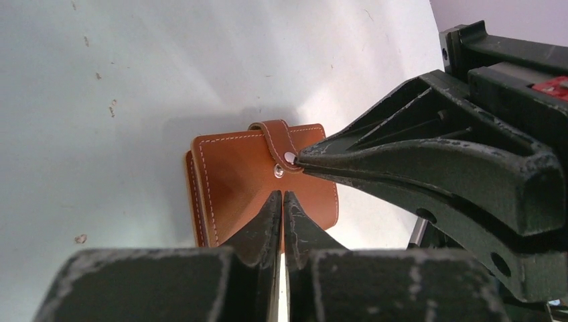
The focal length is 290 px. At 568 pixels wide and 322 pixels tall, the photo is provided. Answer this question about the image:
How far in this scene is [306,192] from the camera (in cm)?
18.7

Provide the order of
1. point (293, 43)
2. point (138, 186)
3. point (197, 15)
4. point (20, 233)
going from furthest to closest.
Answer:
point (293, 43) > point (197, 15) > point (138, 186) > point (20, 233)

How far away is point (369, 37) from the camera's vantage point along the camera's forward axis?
11.76 inches

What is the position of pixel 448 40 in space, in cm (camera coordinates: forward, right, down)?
(12.9, 7.4, -5.5)

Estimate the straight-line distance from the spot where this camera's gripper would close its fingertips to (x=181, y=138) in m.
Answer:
0.062

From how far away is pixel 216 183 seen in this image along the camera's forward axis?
14.3 cm

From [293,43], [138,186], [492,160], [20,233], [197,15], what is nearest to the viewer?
[492,160]

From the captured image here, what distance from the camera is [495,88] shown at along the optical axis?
3.41 inches

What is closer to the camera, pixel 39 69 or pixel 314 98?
pixel 39 69

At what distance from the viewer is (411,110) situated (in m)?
0.135

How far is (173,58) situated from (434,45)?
1.385 feet

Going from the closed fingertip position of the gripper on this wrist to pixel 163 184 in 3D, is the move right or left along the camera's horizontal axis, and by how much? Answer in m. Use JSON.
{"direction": "left", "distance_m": 0.060}

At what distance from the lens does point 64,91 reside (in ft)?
0.389

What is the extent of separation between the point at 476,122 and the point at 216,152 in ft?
0.362

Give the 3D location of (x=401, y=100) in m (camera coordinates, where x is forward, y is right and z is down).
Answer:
(0.153, 0.062, -0.033)

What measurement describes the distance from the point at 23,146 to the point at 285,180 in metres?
0.121

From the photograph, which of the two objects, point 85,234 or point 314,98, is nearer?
point 85,234

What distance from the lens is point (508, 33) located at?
46.8 cm

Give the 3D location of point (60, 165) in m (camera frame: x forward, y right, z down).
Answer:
(0.116, -0.092, 0.001)

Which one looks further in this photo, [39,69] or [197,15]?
[197,15]

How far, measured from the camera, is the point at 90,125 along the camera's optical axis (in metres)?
0.124

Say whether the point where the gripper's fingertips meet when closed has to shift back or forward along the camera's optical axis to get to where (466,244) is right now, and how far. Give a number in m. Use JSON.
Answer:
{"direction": "back", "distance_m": 0.046}

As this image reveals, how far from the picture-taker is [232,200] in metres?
0.149

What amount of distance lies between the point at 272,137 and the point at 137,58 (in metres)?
0.080

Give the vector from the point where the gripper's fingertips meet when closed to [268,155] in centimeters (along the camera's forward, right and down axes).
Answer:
(1.8, -0.8, -2.1)

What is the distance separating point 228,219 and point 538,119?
0.126 metres
